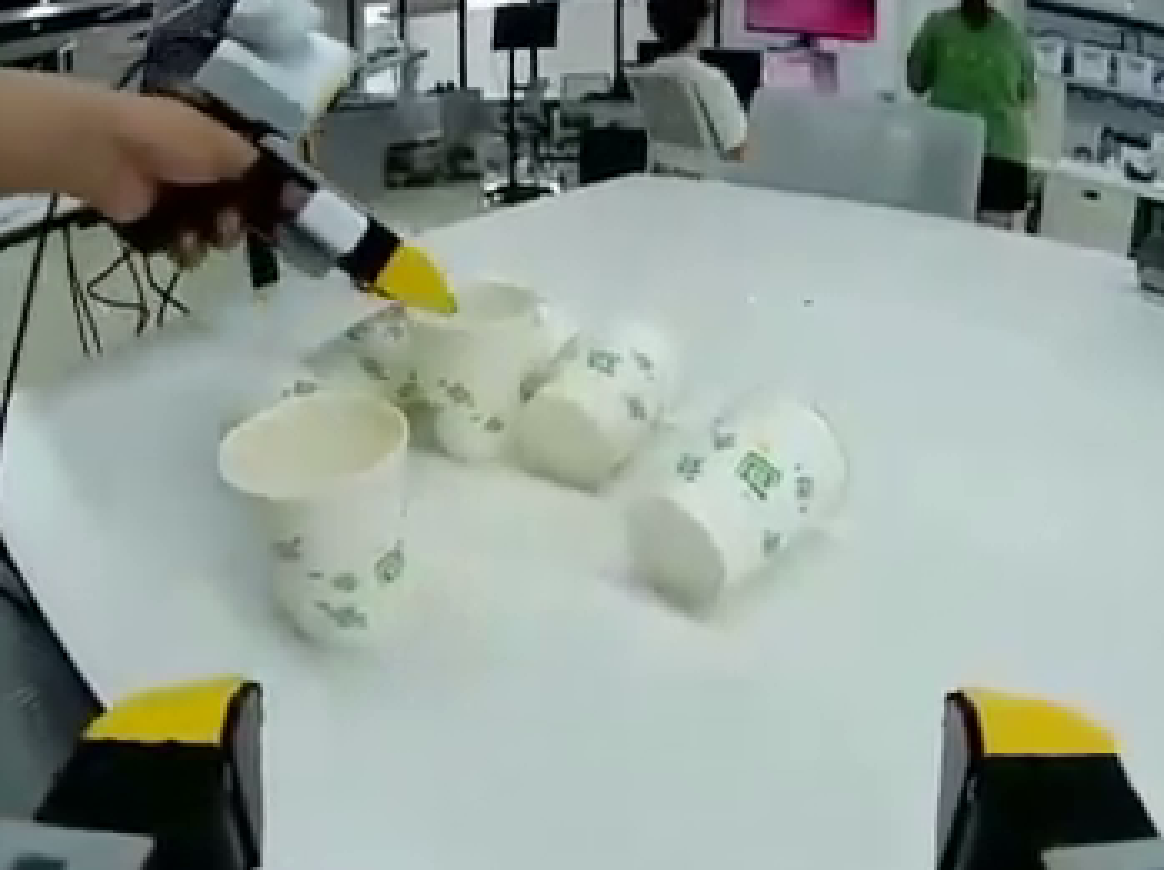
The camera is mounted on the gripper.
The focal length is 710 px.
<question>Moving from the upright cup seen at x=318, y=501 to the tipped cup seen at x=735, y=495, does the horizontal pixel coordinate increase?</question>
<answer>yes</answer>
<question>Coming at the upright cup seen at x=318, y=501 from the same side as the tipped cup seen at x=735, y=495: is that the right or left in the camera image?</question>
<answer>right</answer>
